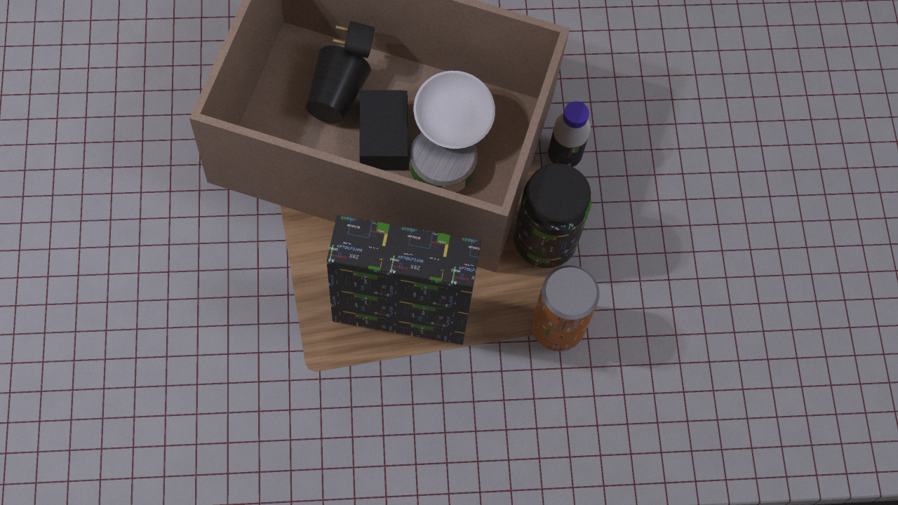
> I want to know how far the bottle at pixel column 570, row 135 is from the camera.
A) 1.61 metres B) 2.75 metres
A) 1.61 metres
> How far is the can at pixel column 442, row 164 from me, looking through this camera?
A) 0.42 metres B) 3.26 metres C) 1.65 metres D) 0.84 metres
C) 1.65 metres
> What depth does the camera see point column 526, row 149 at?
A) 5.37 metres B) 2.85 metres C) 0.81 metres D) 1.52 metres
D) 1.52 metres
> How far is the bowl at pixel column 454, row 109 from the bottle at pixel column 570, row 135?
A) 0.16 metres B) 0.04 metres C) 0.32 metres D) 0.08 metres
A) 0.16 metres
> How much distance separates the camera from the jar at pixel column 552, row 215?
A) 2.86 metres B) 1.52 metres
B) 1.52 metres
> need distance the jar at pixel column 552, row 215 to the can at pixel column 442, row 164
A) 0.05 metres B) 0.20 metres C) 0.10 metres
B) 0.20 metres
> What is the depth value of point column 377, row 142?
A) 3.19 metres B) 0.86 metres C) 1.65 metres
C) 1.65 metres
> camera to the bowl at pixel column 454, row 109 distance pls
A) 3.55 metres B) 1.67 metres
B) 1.67 metres
